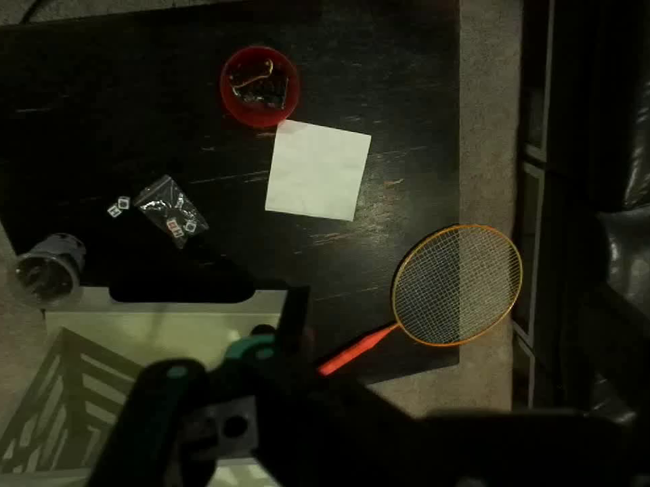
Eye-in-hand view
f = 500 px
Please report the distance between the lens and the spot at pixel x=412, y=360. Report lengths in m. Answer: about 1.099 m
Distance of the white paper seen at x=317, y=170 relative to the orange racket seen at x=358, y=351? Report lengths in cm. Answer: about 39.3 cm
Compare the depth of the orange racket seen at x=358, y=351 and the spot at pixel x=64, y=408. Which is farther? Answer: the orange racket seen at x=358, y=351
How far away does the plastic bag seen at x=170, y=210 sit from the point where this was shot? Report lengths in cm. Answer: about 87.8 cm
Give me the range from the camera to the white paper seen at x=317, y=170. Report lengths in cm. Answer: about 89.2 cm
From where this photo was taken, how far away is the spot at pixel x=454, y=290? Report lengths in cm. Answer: about 104.6 cm
